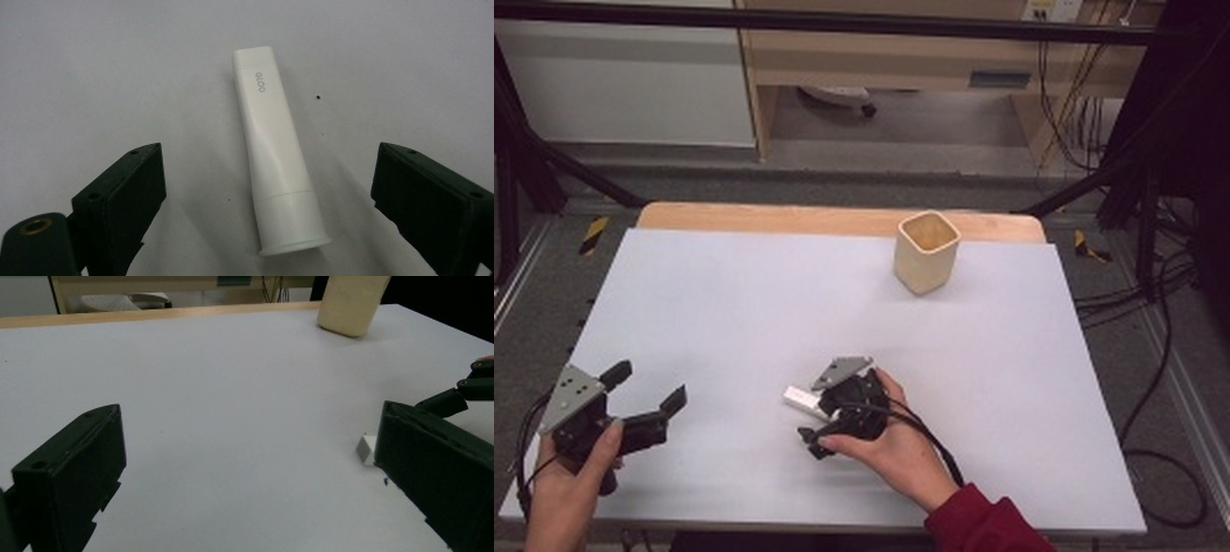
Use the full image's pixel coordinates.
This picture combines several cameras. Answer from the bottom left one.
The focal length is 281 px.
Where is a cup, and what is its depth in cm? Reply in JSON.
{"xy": [355, 296], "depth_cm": 42.0}
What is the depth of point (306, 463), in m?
0.235
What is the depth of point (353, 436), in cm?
26.8
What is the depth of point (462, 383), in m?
0.248
